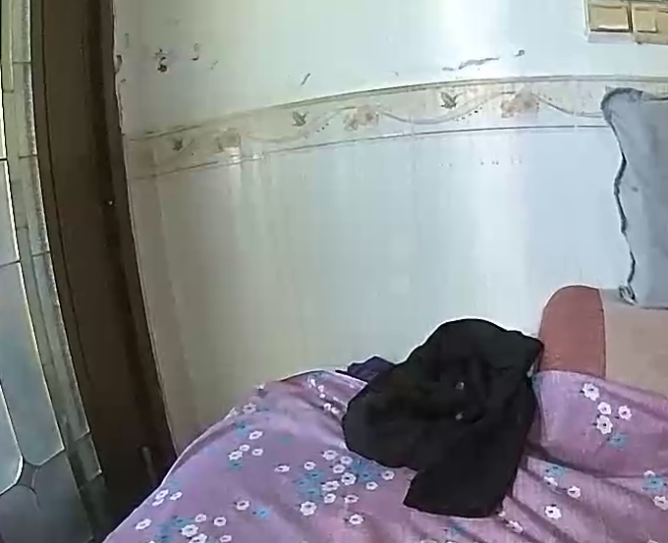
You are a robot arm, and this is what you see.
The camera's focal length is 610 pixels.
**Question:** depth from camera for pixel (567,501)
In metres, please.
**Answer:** 0.688

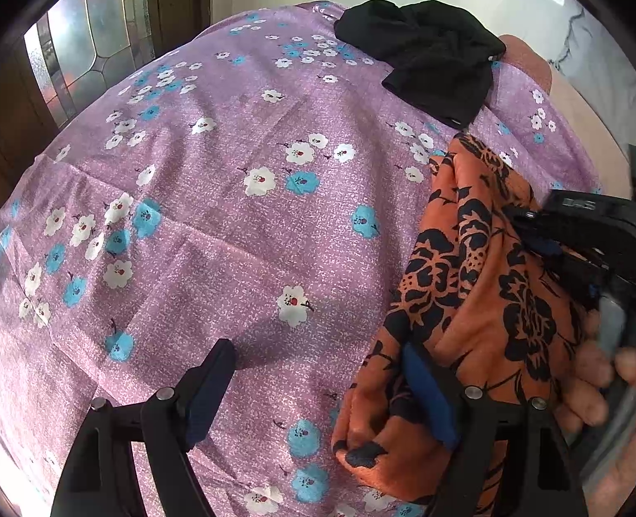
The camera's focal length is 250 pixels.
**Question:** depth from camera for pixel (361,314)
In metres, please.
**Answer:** 0.139

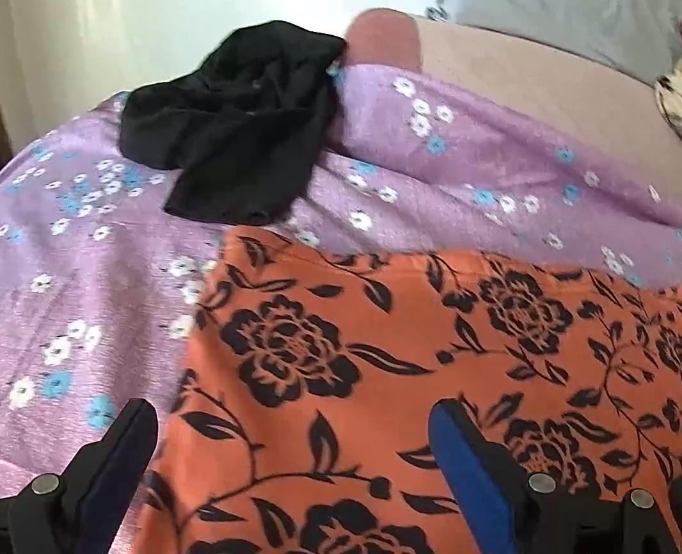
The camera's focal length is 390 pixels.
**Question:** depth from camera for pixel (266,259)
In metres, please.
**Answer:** 0.261

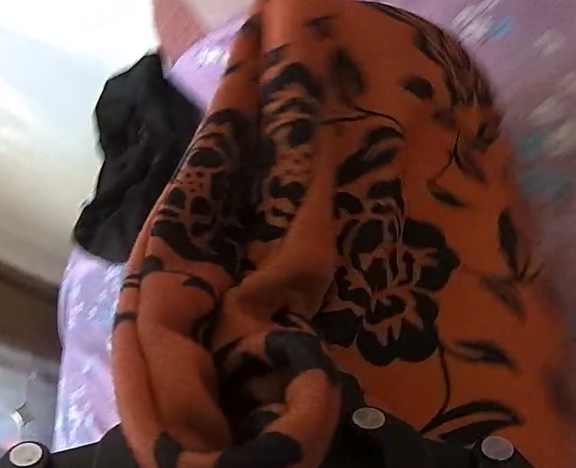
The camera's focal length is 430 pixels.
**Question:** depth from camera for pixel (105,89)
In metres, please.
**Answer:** 0.646

